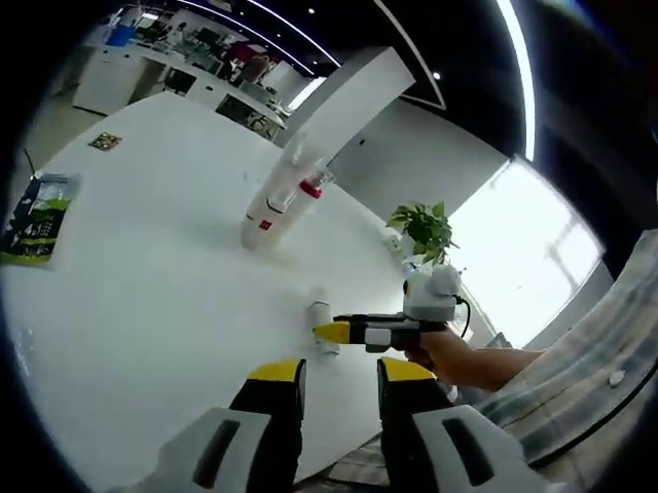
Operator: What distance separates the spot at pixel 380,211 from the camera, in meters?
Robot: 2.833 meters
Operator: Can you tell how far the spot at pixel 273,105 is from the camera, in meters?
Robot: 3.669 meters
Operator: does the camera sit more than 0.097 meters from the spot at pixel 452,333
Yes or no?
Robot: yes
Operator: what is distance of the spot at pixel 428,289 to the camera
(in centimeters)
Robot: 25.3 centimeters
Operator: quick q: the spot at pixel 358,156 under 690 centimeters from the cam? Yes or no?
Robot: yes
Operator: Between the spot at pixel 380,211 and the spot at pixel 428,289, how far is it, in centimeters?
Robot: 270.9 centimeters
